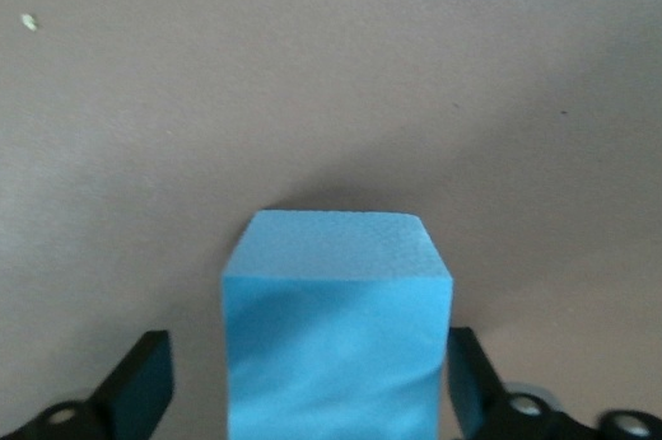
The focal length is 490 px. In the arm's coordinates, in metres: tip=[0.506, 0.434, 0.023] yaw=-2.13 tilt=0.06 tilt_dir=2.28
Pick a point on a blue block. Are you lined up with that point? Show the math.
Blue block: at (338, 350)
Spot straight below the gripper: (310, 340)
Gap right in the image ≈ 0.010 m
Gap up in the image ≈ 0.017 m (as if seen from straight overhead; perspective puts the point's pixel below the landing spot)
Image right, in the arm's axes = (cos(yaw), sin(yaw)) = (cos(-2.13), sin(-2.13)) = (-0.531, -0.848)
Image up, in the arm's axes = (-sin(yaw), cos(yaw)) = (0.848, -0.531)
Move = gap right × image right + gap up × image up = 0.010 × (-0.531, -0.848) + 0.017 × (0.848, -0.531) = (0.009, -0.018) m
Goal = tip + move = (0.506, 0.434) + (0.009, -0.018) = (0.515, 0.416) m
Distance to move = √(0.009² + (-0.018)²) = 0.02012 m
Lined up (within 0.02 m)? 0.02012 ≥ 0.02, so no
